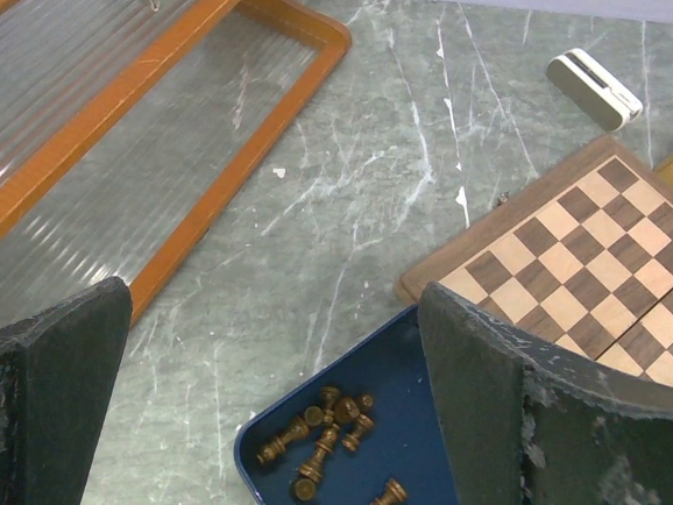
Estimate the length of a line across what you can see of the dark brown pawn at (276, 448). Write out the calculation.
Physical size ≈ 4.1 cm
Edges: (260, 464), (305, 423)
Size in the image = √((305 − 260)² + (464 − 423)²) = 61 px
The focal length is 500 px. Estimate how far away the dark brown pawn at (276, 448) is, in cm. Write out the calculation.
Distance = focal length × physical size ÷ size in the image = 500 × 4.1 ÷ 61 = 33.6 cm
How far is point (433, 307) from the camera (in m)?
0.132
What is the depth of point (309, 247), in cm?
45.0
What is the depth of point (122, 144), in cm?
48.3
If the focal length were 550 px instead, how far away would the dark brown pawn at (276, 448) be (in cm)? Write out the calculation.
Distance = focal length × physical size ÷ size in the image = 550 × 4.1 ÷ 61 = 37.0 cm
